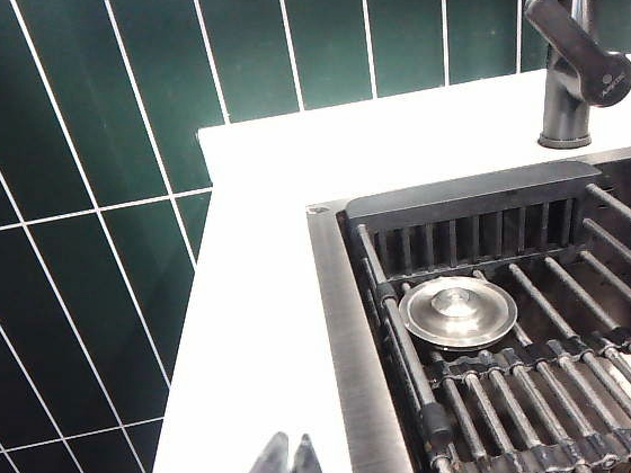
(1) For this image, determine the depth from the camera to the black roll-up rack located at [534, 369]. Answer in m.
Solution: Approx. 0.337m.
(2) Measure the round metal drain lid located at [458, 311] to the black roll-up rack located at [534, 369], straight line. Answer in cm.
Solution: Approx. 6.4cm.
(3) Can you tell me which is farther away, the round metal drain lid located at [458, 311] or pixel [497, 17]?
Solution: Pixel [497, 17].
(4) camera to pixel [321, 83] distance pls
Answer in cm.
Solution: Approx. 52.0cm.
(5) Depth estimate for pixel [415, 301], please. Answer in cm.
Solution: Approx. 39.3cm.
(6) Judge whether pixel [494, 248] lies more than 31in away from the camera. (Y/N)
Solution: N.
